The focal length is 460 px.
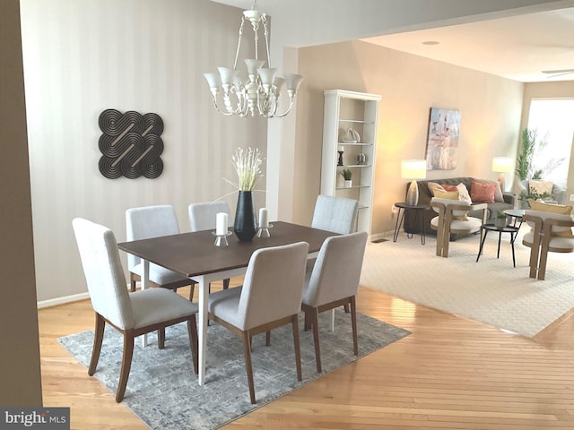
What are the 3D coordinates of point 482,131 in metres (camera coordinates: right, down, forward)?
(3.73, -1.60, 8.76)

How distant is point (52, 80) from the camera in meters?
3.56

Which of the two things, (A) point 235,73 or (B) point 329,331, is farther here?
(B) point 329,331

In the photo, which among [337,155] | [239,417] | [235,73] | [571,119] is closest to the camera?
[239,417]

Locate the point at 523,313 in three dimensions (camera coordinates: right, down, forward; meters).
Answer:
(2.09, 0.88, 4.04)

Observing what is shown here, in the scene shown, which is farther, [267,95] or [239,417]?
[267,95]

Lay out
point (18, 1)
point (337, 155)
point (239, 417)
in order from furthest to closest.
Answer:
point (337, 155) → point (239, 417) → point (18, 1)

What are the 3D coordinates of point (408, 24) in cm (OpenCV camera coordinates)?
(98, -153, 368)

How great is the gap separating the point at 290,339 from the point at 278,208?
6.42 feet

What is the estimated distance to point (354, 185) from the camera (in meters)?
6.41

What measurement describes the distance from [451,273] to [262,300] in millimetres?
3356

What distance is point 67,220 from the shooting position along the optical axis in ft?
12.5

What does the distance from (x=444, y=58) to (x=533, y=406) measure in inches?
229

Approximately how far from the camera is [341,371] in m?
2.94

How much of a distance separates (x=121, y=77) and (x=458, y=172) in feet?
20.8

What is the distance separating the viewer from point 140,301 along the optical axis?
273 cm

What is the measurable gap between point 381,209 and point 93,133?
439cm

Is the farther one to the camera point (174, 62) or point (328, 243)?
point (174, 62)

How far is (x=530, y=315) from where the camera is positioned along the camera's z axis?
4.01 meters

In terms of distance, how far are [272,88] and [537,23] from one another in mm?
3599

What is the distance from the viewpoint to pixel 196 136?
4547 mm

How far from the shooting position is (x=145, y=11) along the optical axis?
4020 mm

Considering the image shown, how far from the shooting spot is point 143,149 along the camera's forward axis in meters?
4.16
